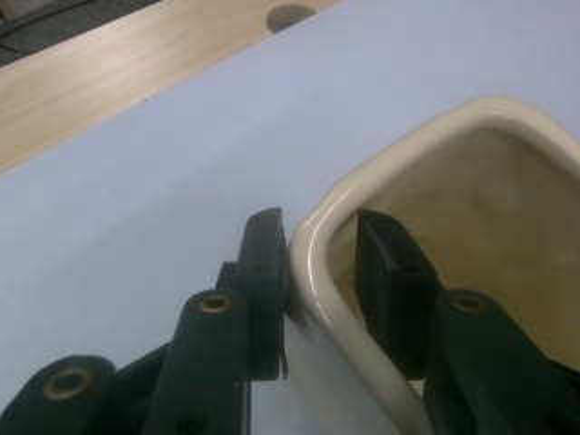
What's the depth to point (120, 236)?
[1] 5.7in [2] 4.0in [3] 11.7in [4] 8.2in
[4] 8.2in
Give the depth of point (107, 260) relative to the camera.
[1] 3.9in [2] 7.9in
[2] 7.9in
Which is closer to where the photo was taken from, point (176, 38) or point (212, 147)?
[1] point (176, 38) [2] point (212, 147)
[2] point (212, 147)
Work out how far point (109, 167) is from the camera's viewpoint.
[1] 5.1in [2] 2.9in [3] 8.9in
[3] 8.9in
